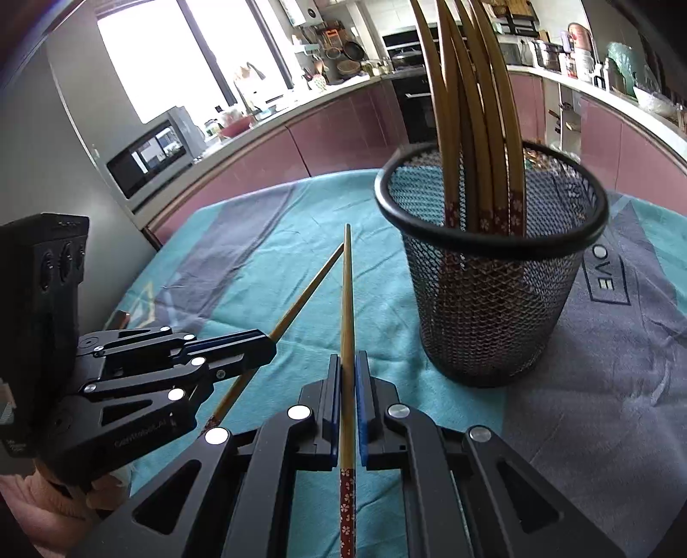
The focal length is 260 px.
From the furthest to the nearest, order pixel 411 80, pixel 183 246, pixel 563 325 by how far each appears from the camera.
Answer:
pixel 411 80
pixel 183 246
pixel 563 325

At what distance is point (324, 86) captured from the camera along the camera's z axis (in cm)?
164.1

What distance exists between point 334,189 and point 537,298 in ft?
0.90

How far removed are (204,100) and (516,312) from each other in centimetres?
180.4

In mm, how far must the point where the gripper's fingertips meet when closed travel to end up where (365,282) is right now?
80

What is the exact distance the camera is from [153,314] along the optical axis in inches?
11.13

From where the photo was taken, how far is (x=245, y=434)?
0.07m

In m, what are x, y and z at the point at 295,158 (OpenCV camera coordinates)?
(-0.210, -0.586, 0.991)

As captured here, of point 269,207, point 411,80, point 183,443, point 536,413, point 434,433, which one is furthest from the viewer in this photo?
point 411,80

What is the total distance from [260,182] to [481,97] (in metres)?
0.92

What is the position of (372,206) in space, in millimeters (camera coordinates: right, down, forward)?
(28, -93, 258)

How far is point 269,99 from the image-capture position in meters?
1.41

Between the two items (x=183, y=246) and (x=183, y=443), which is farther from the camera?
(x=183, y=246)

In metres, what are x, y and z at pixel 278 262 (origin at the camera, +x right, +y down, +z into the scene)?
(-0.064, -0.034, 0.249)

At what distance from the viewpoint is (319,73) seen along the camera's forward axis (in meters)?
1.59

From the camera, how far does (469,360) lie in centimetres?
10.7

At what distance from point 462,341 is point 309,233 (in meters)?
0.20

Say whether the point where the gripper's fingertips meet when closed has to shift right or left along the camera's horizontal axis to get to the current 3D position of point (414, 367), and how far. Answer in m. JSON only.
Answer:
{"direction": "right", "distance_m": 0.037}

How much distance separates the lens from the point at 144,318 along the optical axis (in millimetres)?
287

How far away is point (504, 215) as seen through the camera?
91 millimetres

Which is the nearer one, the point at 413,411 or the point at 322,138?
the point at 413,411

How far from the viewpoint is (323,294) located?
199 mm

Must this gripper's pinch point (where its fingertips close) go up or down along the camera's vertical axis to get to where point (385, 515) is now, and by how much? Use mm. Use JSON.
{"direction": "down", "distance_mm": 65}

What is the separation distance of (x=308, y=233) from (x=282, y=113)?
0.96 m

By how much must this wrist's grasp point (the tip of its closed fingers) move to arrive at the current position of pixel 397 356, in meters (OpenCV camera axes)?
(0.029, -0.003, 0.017)

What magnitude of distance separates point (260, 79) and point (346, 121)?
22.30 inches

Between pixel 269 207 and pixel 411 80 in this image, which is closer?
pixel 269 207
